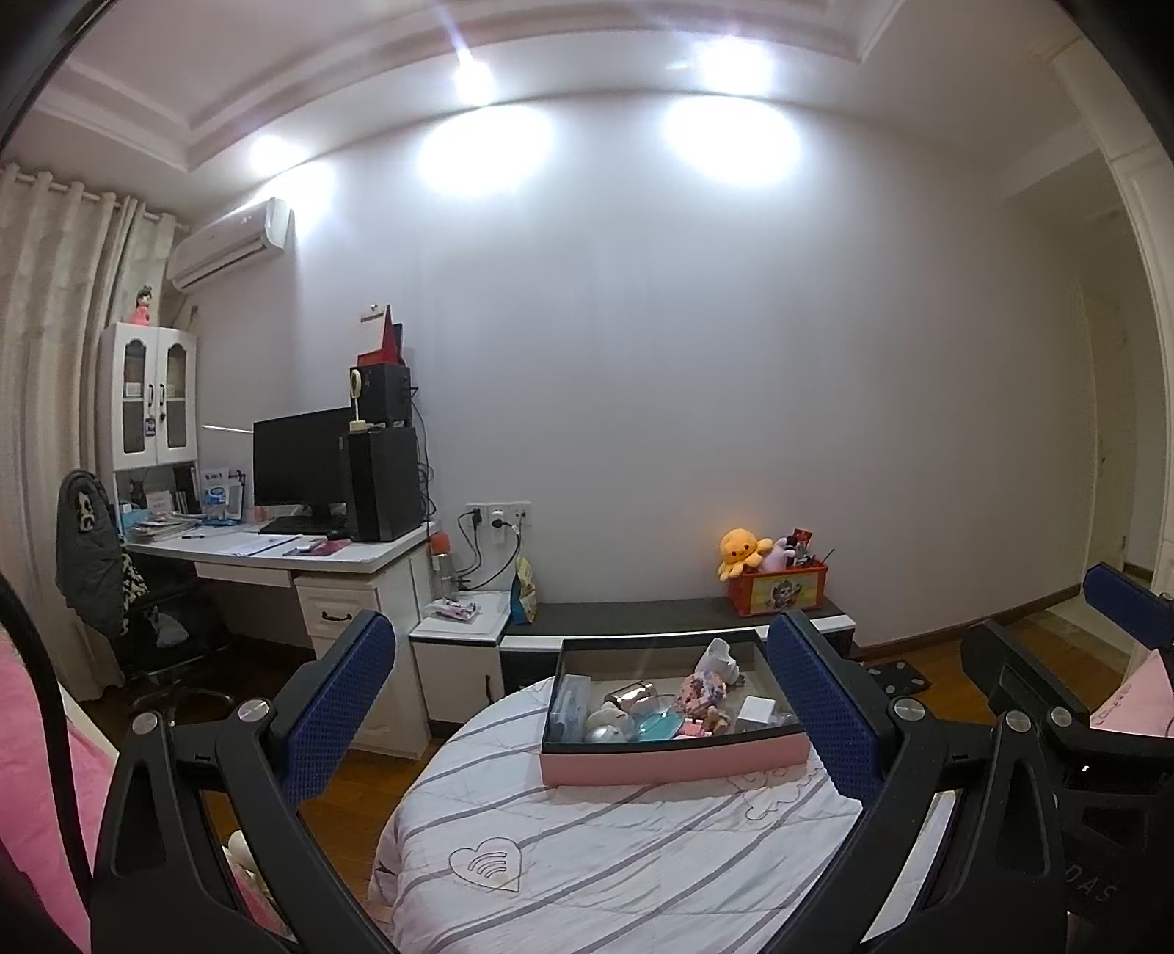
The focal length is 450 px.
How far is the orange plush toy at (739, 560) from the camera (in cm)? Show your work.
Actual span: about 15.5 cm
Opposite edges: (733, 577), (751, 533)
Span in the image = sqrt((751 - 733)^2 + (577 - 533)^2) = 48 px
Depth = focal length * actual span / span in the image = 450 * 15.5 / 48 = 145.3 cm
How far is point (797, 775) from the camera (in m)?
0.341
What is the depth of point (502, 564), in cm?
162.3
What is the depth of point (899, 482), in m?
1.486
